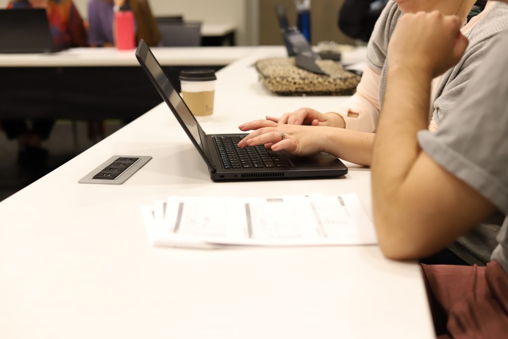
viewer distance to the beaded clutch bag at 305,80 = 1793mm
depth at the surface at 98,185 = 1172mm
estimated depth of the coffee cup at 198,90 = 1551mm
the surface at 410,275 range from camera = 931mm
